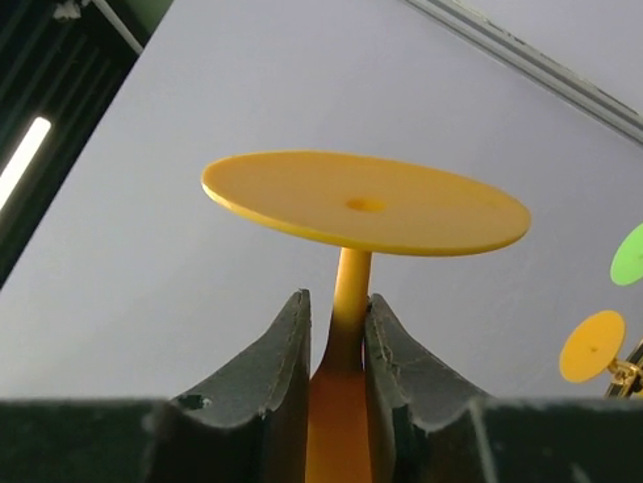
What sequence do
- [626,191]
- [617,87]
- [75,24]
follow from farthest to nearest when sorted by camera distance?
[75,24], [626,191], [617,87]

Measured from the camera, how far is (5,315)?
81.5 cm

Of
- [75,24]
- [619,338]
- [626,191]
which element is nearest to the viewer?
[619,338]

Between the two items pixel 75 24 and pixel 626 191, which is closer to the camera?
pixel 626 191

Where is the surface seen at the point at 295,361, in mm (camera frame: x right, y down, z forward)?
(-5, 22, 96)

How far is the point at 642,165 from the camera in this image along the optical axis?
2.691ft

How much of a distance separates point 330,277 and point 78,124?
8.098 feet

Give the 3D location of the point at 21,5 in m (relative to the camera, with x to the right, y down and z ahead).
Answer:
(-1.213, -0.953, 2.129)

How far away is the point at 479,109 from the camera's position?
0.822 m

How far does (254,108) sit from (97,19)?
2098 millimetres

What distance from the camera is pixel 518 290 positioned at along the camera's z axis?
819 millimetres

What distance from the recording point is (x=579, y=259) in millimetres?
819

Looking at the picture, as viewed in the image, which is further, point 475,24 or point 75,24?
point 75,24

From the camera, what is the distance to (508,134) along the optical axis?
0.822 m

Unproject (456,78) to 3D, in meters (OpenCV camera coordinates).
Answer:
(0.219, -0.263, 0.822)

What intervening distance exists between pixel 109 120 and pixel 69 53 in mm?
1972

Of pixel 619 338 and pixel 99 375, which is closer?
pixel 619 338

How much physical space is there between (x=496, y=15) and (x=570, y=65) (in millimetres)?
140

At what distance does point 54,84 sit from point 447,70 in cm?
227.7

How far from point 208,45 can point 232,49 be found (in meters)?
0.038

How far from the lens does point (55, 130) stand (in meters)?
2.664

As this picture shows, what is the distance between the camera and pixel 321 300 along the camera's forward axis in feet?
2.631

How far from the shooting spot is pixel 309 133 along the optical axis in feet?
2.689
